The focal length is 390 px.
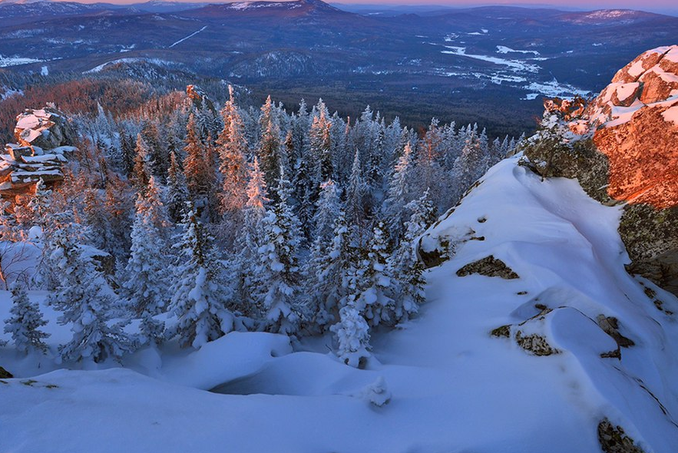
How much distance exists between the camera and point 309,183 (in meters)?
53.0

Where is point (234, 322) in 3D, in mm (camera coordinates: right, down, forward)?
(-4396, 3924, 15820)

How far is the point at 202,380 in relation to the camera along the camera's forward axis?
1222 centimetres

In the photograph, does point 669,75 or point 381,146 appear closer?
point 669,75

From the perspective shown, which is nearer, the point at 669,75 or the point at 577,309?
the point at 577,309

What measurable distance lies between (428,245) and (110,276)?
73.1ft

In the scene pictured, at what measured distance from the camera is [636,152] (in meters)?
19.8

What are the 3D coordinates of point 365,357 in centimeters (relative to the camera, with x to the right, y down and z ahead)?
(80, 445, 1366)

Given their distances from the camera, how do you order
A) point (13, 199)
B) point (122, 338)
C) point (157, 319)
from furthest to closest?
point (13, 199) > point (157, 319) > point (122, 338)

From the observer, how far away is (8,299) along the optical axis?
1717 centimetres

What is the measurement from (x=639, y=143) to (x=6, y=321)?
87.2 ft

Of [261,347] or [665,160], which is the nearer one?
[261,347]

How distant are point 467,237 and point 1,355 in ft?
66.3

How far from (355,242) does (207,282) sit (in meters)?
7.14

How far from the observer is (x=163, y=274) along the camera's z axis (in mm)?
19921

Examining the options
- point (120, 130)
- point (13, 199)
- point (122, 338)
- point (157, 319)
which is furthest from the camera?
point (120, 130)

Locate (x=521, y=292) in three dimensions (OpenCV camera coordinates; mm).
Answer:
(6942, 2570, 16236)

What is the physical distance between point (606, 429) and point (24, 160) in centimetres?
6246

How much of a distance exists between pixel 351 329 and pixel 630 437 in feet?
24.1

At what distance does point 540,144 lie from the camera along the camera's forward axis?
2365 cm

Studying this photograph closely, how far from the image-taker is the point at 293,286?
17469 mm

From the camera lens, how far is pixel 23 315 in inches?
453

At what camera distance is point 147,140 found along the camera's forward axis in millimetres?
52652
